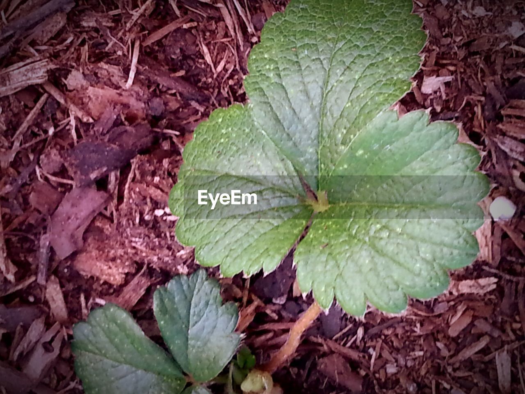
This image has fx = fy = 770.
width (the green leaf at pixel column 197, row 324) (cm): 2.6
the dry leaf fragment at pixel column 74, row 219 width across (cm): 1.3
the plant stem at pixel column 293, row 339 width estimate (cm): 0.4
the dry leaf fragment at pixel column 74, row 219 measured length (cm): 2.6
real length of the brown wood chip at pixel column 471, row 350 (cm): 1.6
